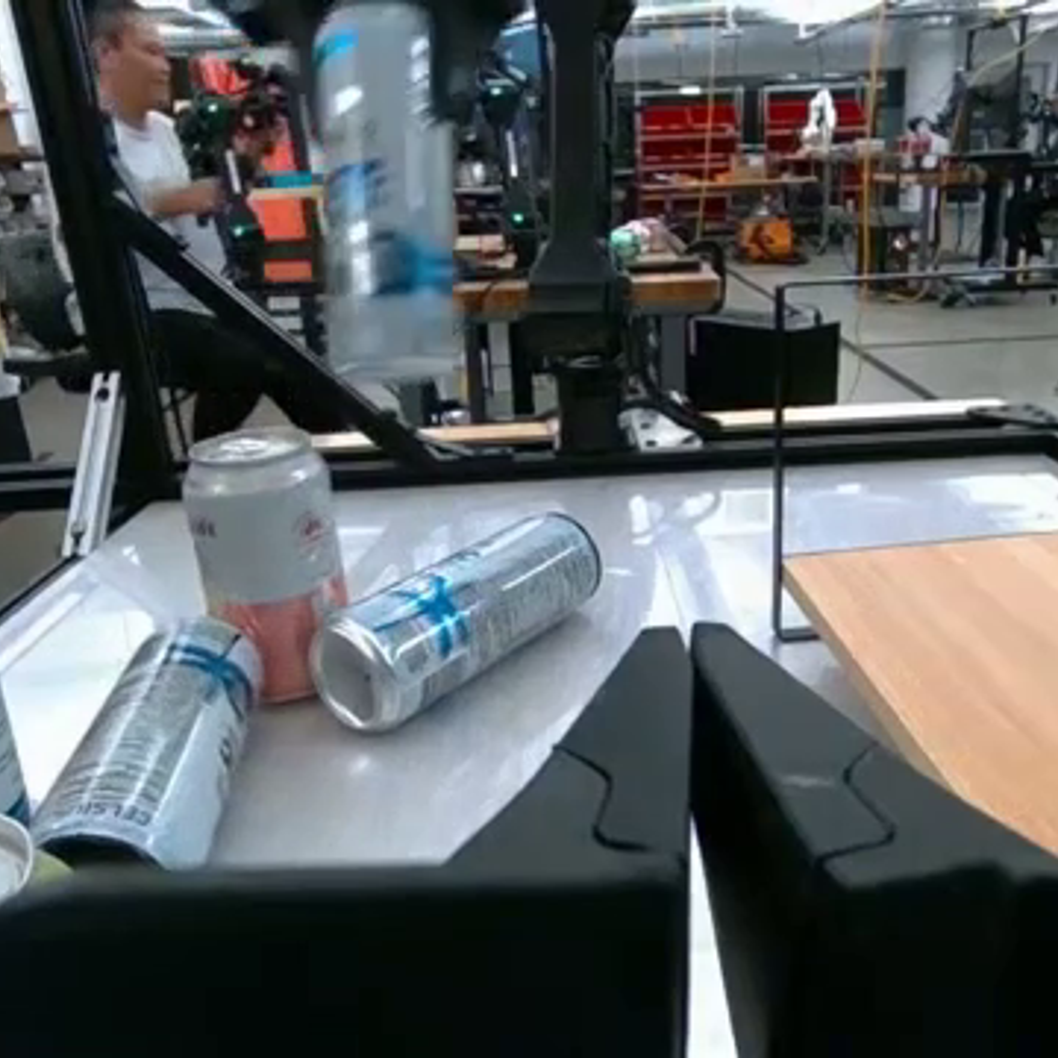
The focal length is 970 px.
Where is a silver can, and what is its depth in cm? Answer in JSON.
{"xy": [133, 806], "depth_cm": 30.5}
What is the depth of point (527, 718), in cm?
44.1
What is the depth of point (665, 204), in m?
3.905
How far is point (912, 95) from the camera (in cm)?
392.5
